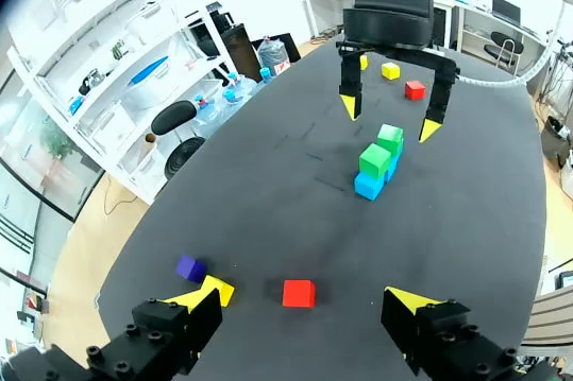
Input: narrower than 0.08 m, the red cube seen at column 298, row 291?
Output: yes
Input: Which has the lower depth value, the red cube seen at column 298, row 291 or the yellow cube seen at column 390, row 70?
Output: the red cube
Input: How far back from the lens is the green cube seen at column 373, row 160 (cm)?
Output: 26 cm
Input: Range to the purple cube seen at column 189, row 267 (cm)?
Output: 28 cm
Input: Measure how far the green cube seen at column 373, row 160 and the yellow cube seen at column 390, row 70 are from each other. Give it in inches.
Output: 12 in
